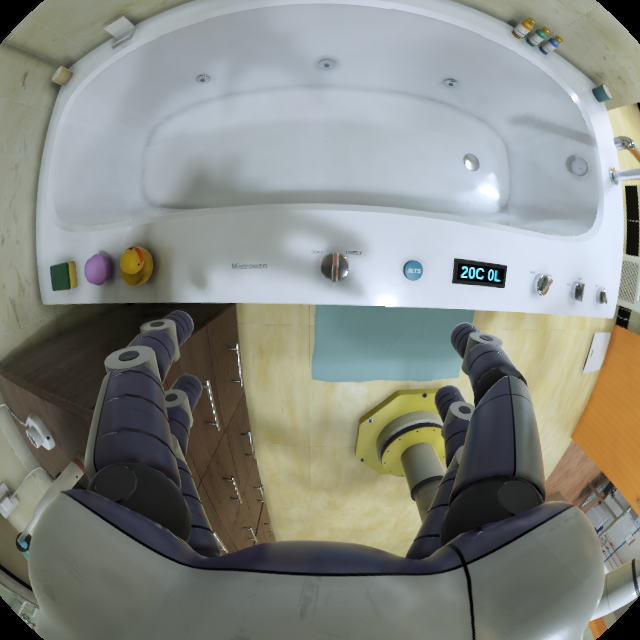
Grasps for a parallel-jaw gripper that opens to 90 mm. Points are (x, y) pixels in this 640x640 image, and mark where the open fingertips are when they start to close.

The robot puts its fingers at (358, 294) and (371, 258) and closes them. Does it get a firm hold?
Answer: No

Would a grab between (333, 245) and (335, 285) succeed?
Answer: Yes

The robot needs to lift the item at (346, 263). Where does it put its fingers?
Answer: [[314, 273], [353, 257]]

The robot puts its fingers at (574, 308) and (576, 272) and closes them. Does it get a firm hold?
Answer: Yes

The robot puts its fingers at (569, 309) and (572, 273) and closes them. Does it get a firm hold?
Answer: No

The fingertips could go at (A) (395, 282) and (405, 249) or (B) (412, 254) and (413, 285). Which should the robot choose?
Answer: B

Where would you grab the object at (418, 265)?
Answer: [[408, 286], [417, 253]]

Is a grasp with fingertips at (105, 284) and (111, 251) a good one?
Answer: No

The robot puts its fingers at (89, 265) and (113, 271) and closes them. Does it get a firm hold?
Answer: Yes

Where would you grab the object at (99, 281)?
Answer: [[101, 248], [101, 289]]

